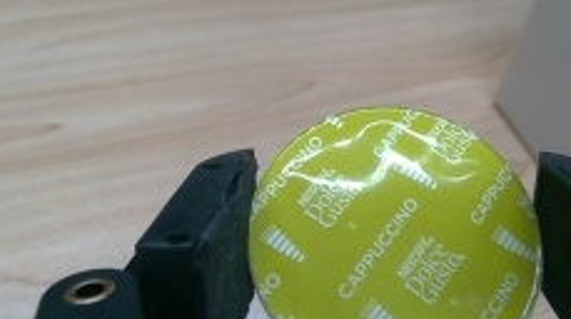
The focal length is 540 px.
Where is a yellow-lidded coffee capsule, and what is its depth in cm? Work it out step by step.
Location: (395, 230)
Edges: (250, 249), (539, 249)
Span in the image = 539 − 250 = 289 px
True span ≈ 4.5 cm
Distance = focal length × true span / span in the image = 540 × 4.5 / 289 = 8.4 cm
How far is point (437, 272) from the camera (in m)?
0.081
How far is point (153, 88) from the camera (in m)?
0.217
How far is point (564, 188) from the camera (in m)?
0.086
